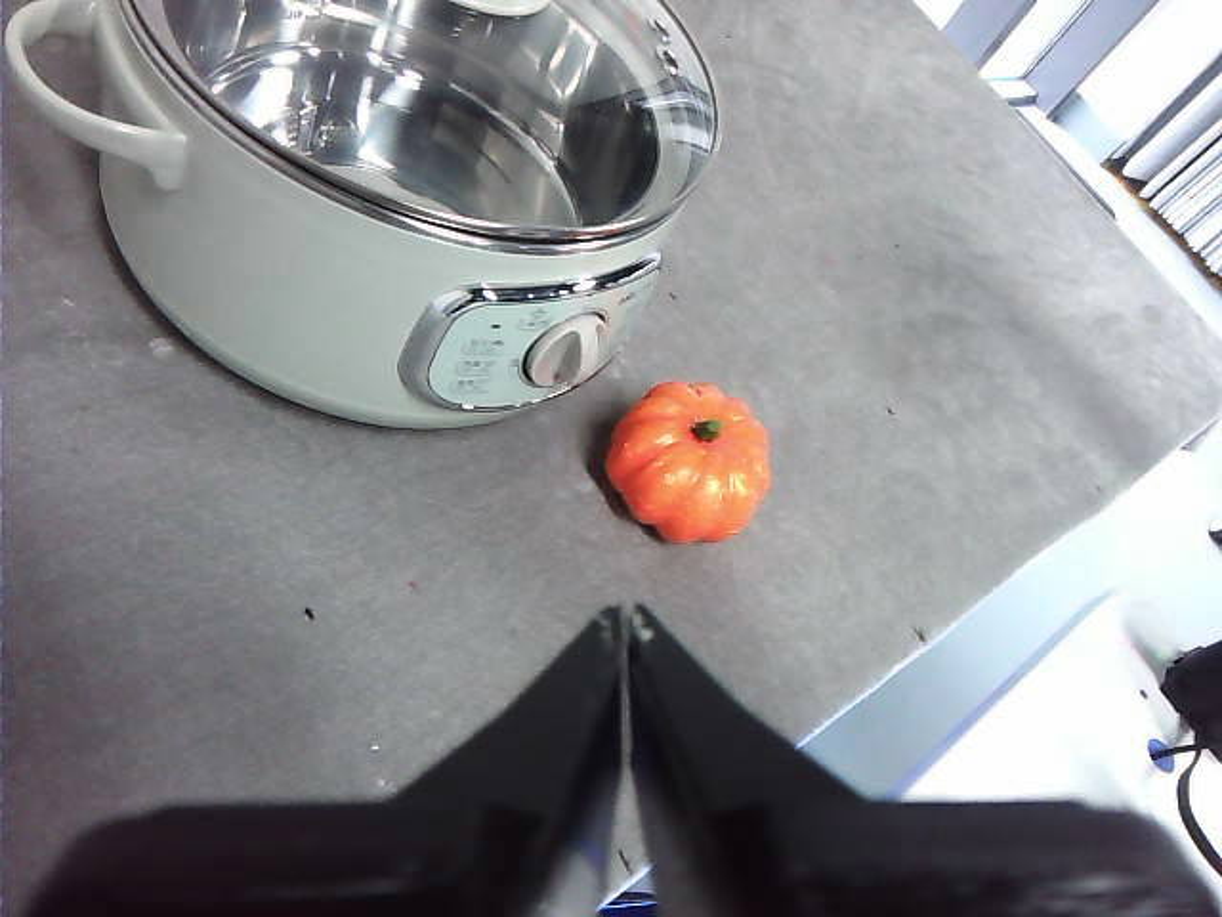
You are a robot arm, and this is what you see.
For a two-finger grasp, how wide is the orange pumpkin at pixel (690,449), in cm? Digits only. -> 8.1
